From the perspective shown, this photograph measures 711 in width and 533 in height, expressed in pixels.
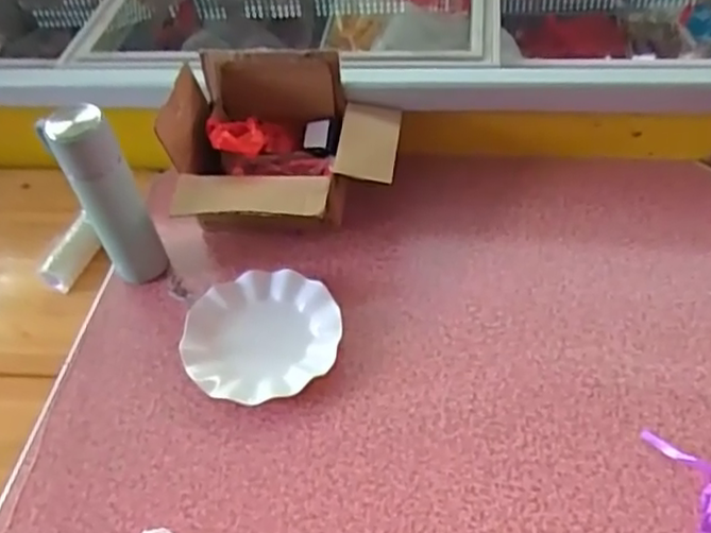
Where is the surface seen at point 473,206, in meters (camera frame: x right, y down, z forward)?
(0.157, -0.080, 0.926)

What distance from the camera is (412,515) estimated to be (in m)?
0.670

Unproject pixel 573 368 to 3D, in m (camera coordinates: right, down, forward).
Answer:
(0.238, 0.112, 0.759)

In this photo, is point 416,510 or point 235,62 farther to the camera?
point 235,62

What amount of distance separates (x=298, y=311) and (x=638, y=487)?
0.408 meters

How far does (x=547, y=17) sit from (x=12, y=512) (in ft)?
4.216

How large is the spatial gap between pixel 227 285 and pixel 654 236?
0.534m

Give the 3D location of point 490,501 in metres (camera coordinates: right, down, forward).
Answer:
(0.131, 0.228, 0.673)

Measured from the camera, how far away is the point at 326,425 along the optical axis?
2.431 ft

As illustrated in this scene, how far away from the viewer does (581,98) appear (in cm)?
93.2

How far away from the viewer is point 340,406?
0.752m

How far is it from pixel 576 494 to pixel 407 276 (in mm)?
318

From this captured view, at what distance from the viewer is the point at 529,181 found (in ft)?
3.118

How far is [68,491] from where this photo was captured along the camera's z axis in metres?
0.711

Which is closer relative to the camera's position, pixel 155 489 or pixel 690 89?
pixel 155 489

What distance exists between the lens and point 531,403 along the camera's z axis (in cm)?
73.7

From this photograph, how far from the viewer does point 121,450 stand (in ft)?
2.420

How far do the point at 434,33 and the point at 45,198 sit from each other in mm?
664

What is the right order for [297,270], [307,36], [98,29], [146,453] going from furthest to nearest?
[307,36] → [98,29] → [297,270] → [146,453]

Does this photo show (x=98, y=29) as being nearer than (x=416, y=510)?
No

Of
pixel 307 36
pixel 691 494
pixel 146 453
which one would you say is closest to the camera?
pixel 691 494

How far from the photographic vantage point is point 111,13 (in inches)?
42.26

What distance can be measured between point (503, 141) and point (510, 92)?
0.068 meters
